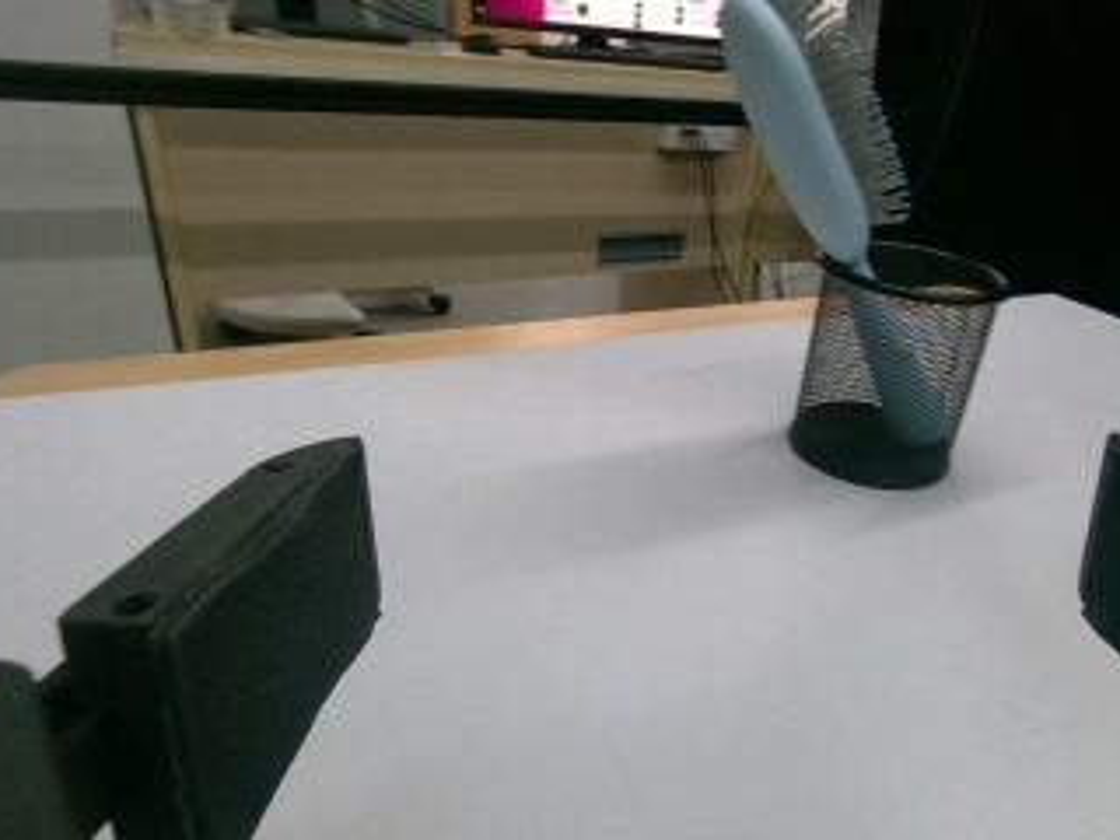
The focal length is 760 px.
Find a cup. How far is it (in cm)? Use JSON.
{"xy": [904, 323], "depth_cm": 32.5}
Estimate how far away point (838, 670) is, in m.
0.252
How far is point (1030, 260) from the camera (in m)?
1.553
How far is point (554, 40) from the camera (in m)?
1.721
